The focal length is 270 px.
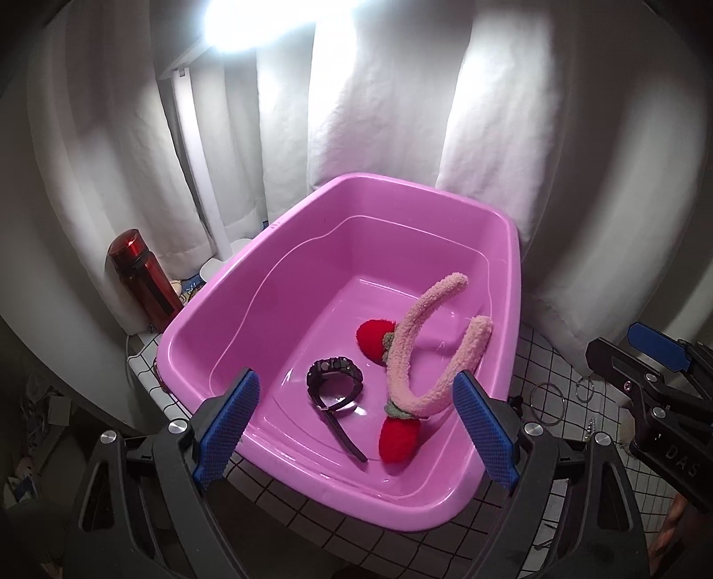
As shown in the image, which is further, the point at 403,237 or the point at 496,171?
the point at 403,237

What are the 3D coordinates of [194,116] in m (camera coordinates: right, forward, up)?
(-0.243, 0.291, 0.274)

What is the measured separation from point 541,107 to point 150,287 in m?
0.55

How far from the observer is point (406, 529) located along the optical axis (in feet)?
0.34

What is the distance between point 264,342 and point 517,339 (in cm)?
26.1

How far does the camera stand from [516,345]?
178 mm

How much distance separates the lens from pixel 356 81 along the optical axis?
0.25 metres

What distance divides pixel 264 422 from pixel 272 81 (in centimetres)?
49.5

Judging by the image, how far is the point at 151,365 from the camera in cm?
35.5

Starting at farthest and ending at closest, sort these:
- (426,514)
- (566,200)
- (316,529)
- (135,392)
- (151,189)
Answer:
(135,392) → (151,189) → (566,200) → (316,529) → (426,514)

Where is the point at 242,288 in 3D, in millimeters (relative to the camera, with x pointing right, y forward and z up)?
(-111, 252, 9)

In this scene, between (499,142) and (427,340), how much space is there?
0.29 metres

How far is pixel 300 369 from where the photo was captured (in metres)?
0.36

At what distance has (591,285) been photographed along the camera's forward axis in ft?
0.91

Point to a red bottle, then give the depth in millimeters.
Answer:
(143, 276), 318 millimeters

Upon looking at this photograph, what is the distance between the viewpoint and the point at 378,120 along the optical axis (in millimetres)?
309

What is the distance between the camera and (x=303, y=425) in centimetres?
31.2

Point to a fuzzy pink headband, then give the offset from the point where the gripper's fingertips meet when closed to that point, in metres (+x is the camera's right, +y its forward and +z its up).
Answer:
(399, 361), offset (0.054, 0.205, -0.045)

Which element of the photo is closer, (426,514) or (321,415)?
(426,514)

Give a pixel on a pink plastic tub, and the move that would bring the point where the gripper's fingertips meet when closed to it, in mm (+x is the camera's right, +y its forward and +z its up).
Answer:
[276,276], offset (-88, 167, 59)

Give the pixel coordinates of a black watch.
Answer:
[334,379]

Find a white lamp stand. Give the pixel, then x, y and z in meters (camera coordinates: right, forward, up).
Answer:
(196, 147), at (-0.247, 0.325, 0.234)
